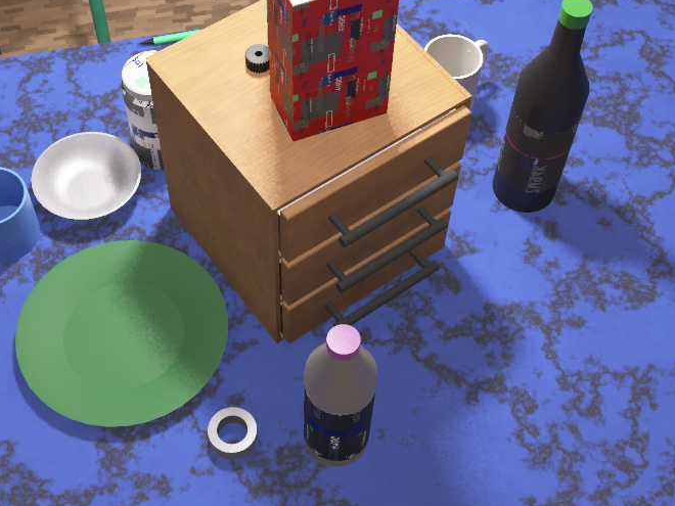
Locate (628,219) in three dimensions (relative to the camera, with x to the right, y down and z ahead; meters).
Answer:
(0.347, -0.040, 1.310)

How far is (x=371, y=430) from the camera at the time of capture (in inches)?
45.36

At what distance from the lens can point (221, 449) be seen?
3.659 feet

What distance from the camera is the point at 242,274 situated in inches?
46.40

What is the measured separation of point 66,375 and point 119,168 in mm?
280

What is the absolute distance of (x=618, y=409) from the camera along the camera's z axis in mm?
1175

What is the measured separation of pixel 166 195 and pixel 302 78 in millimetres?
398

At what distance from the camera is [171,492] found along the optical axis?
1108 mm

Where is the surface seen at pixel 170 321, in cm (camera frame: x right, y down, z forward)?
(-18.6, 7.6, 121.0)

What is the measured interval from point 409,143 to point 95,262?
0.412 metres

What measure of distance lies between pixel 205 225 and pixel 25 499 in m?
0.345

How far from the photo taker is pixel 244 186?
1.020 meters

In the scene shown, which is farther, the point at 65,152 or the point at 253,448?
the point at 65,152

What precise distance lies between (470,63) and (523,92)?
0.194 m

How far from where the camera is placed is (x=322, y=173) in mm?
1012

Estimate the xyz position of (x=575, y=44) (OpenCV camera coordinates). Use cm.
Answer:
(23.9, -21.0, 110.3)

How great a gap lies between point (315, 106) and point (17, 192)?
1.444 ft

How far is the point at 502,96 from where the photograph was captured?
4.619ft

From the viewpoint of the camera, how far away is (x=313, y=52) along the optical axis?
938 mm
